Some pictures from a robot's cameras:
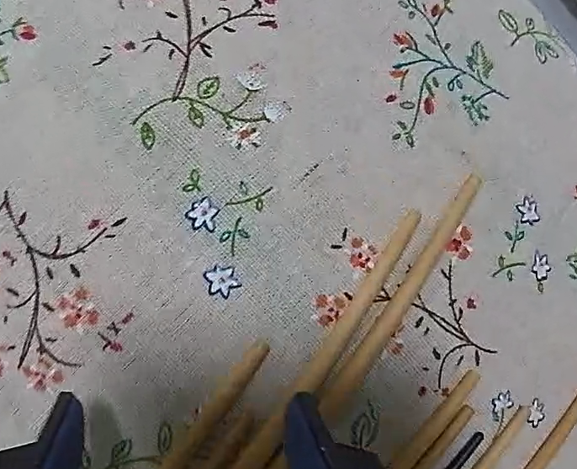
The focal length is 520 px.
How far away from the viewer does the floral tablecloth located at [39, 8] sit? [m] About 0.134m.
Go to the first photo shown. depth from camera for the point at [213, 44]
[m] Estimated at 0.143m.
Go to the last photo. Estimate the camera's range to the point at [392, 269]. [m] 0.144m.
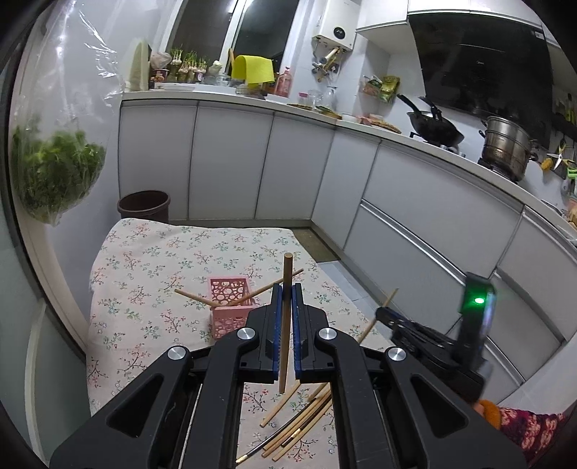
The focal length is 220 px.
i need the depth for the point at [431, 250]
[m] It's about 0.742m away.
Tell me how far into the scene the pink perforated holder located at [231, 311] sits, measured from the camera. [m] The depth is 0.335m.
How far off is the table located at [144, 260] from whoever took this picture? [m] The camera is 0.486m from the table located at [144, 260].
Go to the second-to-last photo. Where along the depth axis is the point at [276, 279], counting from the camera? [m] It's 0.137m away.
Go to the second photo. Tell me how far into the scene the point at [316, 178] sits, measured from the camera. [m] It's roughly 1.360m from the lens.
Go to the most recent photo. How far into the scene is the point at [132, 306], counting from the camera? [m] Estimated at 0.363m.
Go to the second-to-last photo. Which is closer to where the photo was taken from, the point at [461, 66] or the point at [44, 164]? The point at [44, 164] is closer.
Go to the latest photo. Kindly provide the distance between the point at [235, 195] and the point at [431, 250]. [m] About 1.011m.
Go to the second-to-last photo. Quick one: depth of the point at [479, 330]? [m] 0.148m, roughly.
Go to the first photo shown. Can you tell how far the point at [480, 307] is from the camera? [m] Around 0.149m.
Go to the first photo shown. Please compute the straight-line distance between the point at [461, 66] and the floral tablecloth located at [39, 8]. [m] My estimate is 0.134m.
